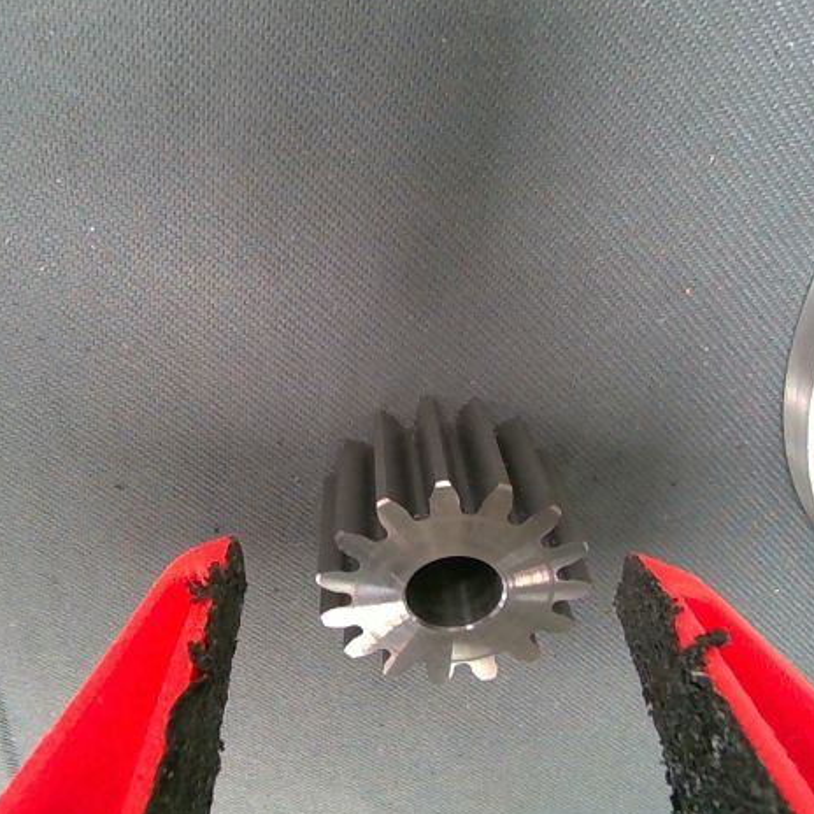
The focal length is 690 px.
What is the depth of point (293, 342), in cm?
10.9
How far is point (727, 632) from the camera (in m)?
0.075
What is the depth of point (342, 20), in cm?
8.8
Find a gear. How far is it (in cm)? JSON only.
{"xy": [449, 539], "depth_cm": 9.7}
